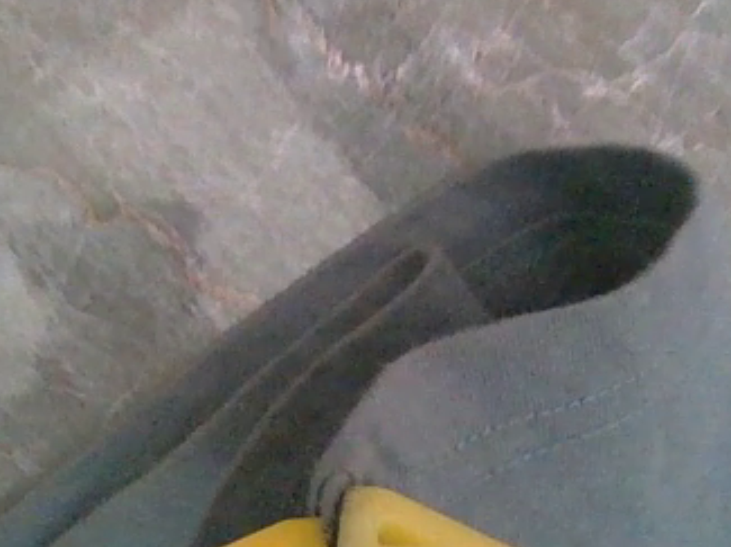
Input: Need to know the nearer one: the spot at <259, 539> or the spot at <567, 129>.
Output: spot at <259, 539>
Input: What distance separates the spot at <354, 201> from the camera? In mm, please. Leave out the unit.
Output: 162
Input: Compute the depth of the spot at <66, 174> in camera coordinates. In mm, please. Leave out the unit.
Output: 148
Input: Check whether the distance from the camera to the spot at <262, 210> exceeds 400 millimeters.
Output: no
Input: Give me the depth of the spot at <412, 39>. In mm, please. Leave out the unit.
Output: 165
